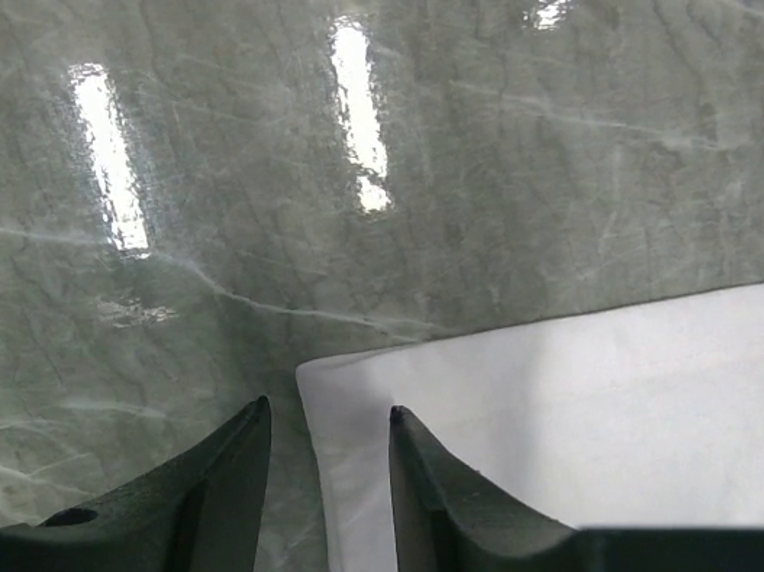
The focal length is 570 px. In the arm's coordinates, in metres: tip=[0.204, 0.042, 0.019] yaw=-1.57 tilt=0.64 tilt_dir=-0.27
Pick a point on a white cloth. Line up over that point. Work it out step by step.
White cloth: at (667, 411)
Where the gripper would land: (322, 399)
Offset right in the picture ≈ 0.110 m
Offset up in the picture ≈ -0.010 m
Picture right, in the arm's axes = (cos(yaw), sin(yaw)) = (cos(-1.57), sin(-1.57)) = (0.001, -1.000)
Picture up, in the arm's axes = (-sin(yaw), cos(yaw)) = (1.000, 0.001)
Move = offset right × picture right + offset up × picture up = 0.110 × (0.001, -1.000) + (-0.010) × (1.000, 0.001) = (-0.010, -0.110) m
Goal = tip + move = (0.204, 0.042) + (-0.010, -0.110) = (0.194, -0.068) m
Distance to move = √((-0.010)² + (-0.110)²) = 0.110 m
Already lined up (within 0.02 m)? 0.110 ≥ 0.02, so no
